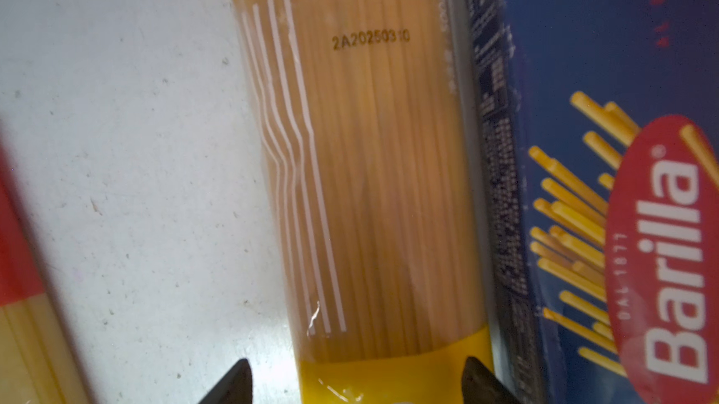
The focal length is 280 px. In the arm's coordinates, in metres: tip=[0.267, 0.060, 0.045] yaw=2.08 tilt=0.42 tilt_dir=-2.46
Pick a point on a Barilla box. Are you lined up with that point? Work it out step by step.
Barilla box: at (611, 49)
Spot straight below the gripper: (358, 368)
Error right in the image ~ 0.072 m
Error up in the image ~ 0.096 m
Image right, in the arm's axes = (cos(yaw), sin(yaw)) = (cos(2.08), sin(2.08)) = (-0.487, 0.873)
Image up, in the arm's axes = (-sin(yaw), cos(yaw)) = (-0.873, -0.487)
Move = error right * image right + error up * image up = 0.072 * (-0.487, 0.873) + 0.096 * (-0.873, -0.487) = (-0.119, 0.016) m
New position = tip + move = (0.267, 0.060) + (-0.119, 0.016) = (0.148, 0.076) m
Length of the move = sqrt((-0.119)**2 + 0.016**2) = 0.120 m
Lined up (within 0.02 m)? 0.120 >= 0.02, so no
